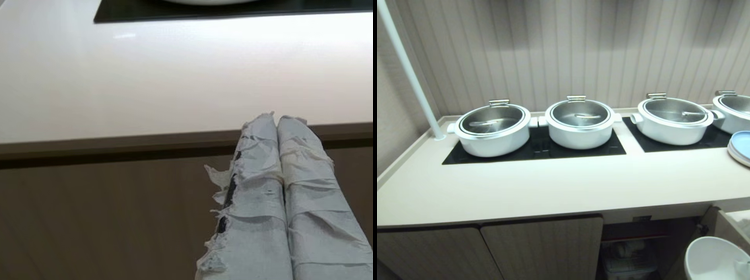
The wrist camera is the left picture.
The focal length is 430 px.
Query: Tell me how far into the scene the counter at [213, 79] sits, measured from the camera. Give it in inches.
Result: 22.2 inches
Query: Estimate the real-world distance between the counter at [213, 79] and the closed cabinet door at [115, 258]. Give it in inches.
Result: 11.8 inches
Query: If you measured straight from point [34, 148] to point [43, 7] with a ruler, what would you get in inches?
Result: 14.5 inches
Query: quick q: the closed cabinet door at [115, 258] under 45 inches from the cam?
Result: yes
